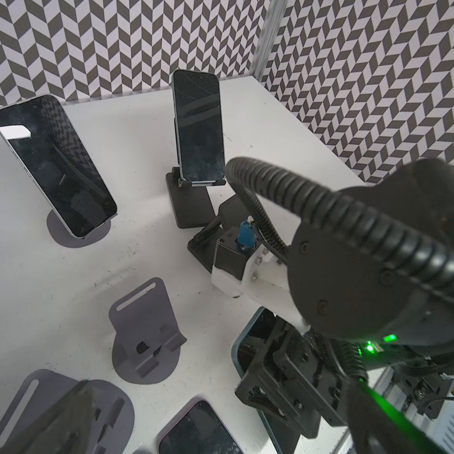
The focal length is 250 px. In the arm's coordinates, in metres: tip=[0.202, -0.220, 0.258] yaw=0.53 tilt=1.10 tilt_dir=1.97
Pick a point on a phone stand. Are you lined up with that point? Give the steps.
Phone stand: at (60, 237)
Spot straight below the gripper: (158, 419)
Gap right in the picture: about -0.168 m
Gap up in the picture: about 0.208 m
Picture right, in the arm's axes = (cos(yaw), sin(yaw)) = (cos(0.53), sin(0.53)) = (0.863, 0.506)
Picture up, in the arm's axes = (-sin(yaw), cos(yaw)) = (-0.506, 0.863)
Move = gap right * picture right + gap up * picture up = -0.168 * (0.863, 0.506) + 0.208 * (-0.506, 0.863) = (-0.250, 0.094) m
Goal = tip + move = (0.202, -0.220) + (-0.250, 0.094) = (-0.048, -0.126) m
Distance to move = sqrt((-0.250)^2 + 0.094^2) = 0.267 m
Lined up (within 0.02 m)? 0.267 >= 0.02, so no
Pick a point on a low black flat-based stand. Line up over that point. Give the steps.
Low black flat-based stand: at (191, 202)
Spot straight below the gripper: (158, 419)
Gap right in the picture: about 0.024 m
Gap up in the picture: about 0.307 m
Picture right, in the arm's axes = (cos(yaw), sin(yaw)) = (cos(0.53), sin(0.53)) = (0.863, 0.506)
Picture up, in the arm's axes = (-sin(yaw), cos(yaw)) = (-0.506, 0.863)
Move = gap right * picture right + gap up * picture up = 0.024 * (0.863, 0.506) + 0.307 * (-0.506, 0.863) = (-0.135, 0.277) m
Goal = tip + move = (0.202, -0.220) + (-0.135, 0.277) = (0.067, 0.057) m
Distance to move = sqrt((-0.135)^2 + 0.277^2) = 0.308 m
Already lined up (within 0.02 m)? 0.308 >= 0.02, so no
